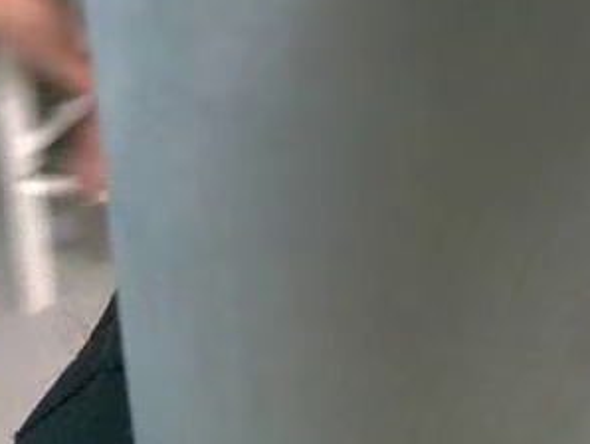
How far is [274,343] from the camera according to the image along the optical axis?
2.21 inches

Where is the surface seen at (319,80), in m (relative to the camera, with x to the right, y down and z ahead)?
(0.002, -0.009, 0.049)

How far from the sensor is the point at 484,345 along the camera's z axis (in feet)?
0.177

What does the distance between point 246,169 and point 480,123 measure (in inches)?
0.59

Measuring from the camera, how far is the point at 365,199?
0.051 metres

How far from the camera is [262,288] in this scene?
0.055 meters

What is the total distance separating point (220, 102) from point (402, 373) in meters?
0.022

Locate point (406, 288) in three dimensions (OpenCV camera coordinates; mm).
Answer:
(7, 4, 53)

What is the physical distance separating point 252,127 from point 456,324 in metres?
0.019

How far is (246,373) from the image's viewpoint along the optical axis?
0.189 ft

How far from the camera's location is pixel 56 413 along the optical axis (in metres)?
0.076

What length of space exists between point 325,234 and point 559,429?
0.069 feet

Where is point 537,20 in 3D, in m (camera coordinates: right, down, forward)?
(0.014, -0.012, 0.046)

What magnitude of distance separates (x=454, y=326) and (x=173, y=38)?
0.026 m

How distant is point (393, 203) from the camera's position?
0.051 metres

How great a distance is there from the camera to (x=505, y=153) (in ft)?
0.160

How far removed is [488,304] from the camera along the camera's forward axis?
0.053 metres
